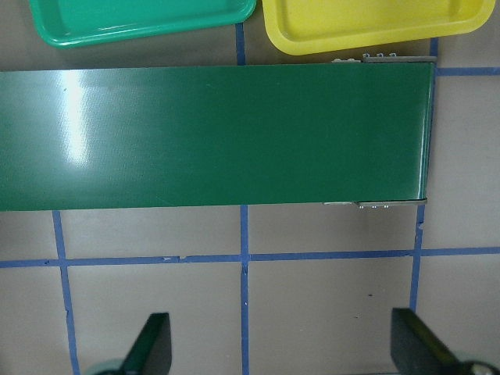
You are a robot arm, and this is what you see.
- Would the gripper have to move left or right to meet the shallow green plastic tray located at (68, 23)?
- The shallow green plastic tray located at (68, 23) lies to the gripper's left.
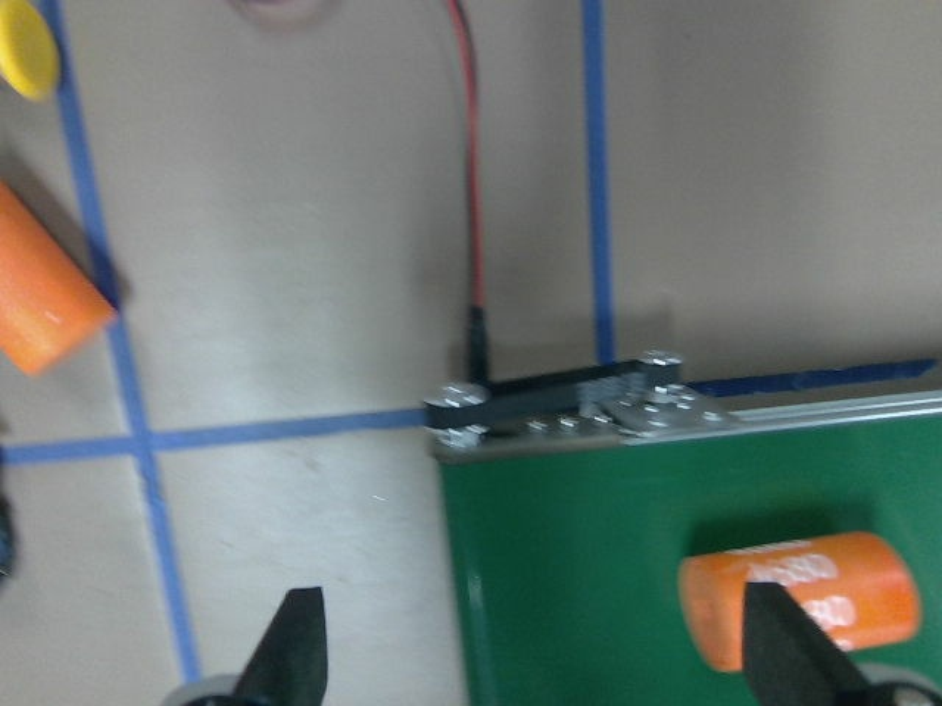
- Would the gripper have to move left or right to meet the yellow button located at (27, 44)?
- The yellow button located at (27, 44) lies to the gripper's left.
